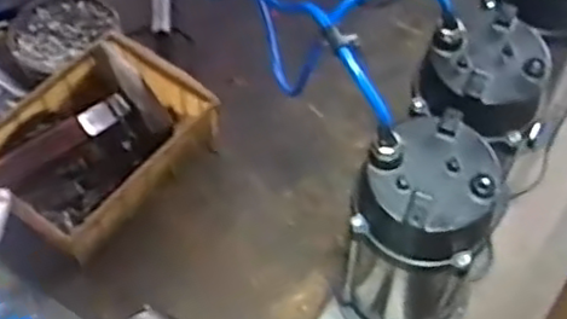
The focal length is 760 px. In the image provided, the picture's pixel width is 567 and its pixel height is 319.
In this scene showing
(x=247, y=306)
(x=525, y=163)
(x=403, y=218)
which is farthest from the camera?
(x=525, y=163)

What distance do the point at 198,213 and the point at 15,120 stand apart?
0.768 feet

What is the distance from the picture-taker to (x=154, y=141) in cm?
91.7

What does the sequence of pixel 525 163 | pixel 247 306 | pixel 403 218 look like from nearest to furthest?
pixel 403 218, pixel 247 306, pixel 525 163

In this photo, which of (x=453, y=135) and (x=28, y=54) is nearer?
(x=453, y=135)

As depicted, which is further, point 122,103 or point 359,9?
point 359,9

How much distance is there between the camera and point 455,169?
0.616m

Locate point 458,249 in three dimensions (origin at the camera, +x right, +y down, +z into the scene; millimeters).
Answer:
(145, 74, 624)

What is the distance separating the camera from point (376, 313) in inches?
30.65

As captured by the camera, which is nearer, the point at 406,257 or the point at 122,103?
the point at 406,257

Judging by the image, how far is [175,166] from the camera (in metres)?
0.890

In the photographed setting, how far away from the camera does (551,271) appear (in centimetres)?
83.0

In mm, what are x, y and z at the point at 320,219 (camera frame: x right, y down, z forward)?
(43, 68, 871)

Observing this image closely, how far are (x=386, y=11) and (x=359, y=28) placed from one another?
0.144ft

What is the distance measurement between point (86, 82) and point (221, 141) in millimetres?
189

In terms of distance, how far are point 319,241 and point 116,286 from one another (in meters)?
0.225

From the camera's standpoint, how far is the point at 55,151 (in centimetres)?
82.9

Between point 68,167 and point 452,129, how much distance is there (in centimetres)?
46.3

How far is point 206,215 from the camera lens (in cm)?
86.4

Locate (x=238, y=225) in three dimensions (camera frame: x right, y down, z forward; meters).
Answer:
(-0.050, 0.074, 0.863)

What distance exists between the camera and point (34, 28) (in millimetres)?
999

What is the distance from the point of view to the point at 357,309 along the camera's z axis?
793mm

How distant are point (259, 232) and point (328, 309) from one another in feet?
0.385
